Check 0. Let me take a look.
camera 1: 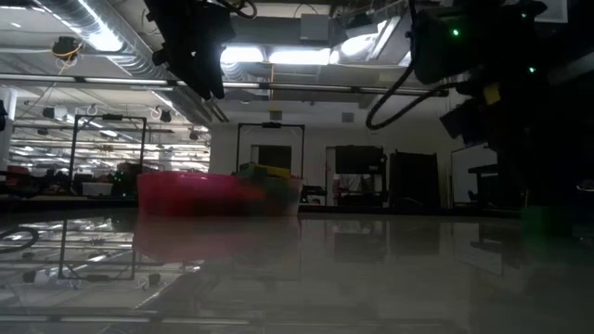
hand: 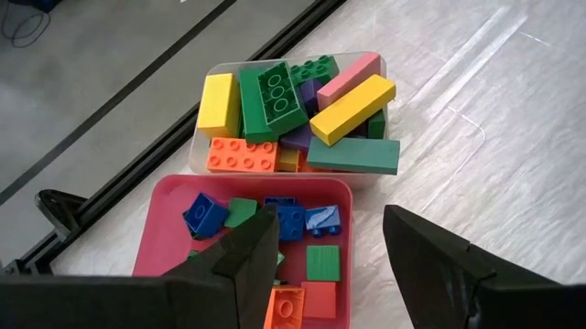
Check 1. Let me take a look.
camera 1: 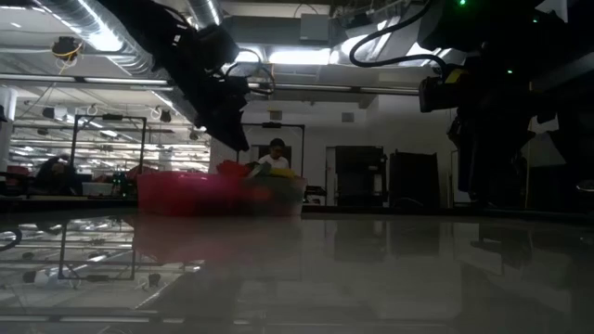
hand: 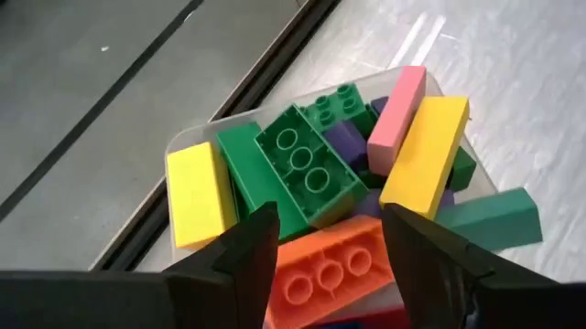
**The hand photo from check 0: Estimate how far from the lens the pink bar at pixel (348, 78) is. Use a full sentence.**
The z-distance from the camera to the pink bar at pixel (348, 78) is 26.0 cm.

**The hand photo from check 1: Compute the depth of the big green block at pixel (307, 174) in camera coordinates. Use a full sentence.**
Measured from the camera, the big green block at pixel (307, 174) is 15.4 cm away.

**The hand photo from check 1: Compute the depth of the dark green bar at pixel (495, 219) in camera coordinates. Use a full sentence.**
The scene depth at the dark green bar at pixel (495, 219) is 13.3 cm.

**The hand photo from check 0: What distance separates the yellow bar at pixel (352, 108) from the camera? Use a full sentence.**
The estimated depth of the yellow bar at pixel (352, 108) from the camera is 24.5 cm.

